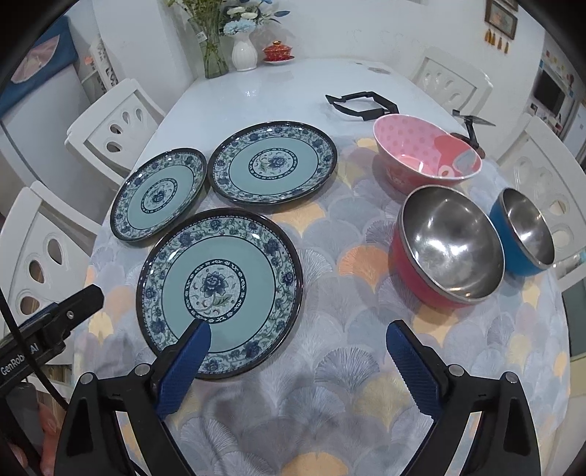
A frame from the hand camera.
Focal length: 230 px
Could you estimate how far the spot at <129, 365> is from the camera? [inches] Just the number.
7.0

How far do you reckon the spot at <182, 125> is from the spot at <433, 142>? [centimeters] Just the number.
51.2

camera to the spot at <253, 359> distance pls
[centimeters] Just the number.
17.1

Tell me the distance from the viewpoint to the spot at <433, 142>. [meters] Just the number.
0.252

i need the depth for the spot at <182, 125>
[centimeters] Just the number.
41.2

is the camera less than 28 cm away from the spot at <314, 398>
yes

